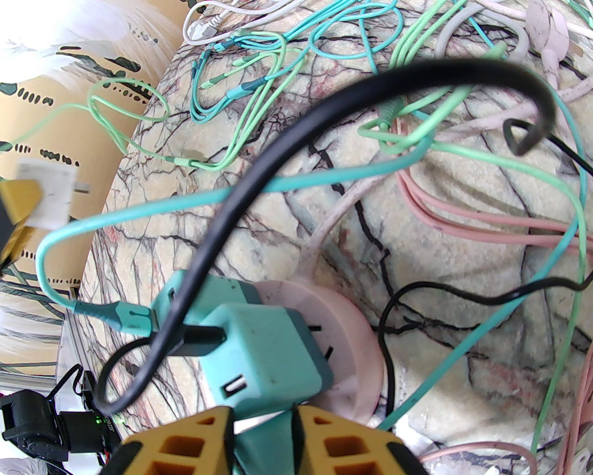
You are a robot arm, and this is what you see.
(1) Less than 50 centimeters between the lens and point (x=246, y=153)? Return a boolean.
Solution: true
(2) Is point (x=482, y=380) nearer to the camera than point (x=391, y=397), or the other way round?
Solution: point (x=482, y=380)
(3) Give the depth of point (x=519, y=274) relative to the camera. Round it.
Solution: 10 centimeters
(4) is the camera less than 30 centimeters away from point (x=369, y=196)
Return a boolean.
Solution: true
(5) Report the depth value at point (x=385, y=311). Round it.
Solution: 14 centimeters
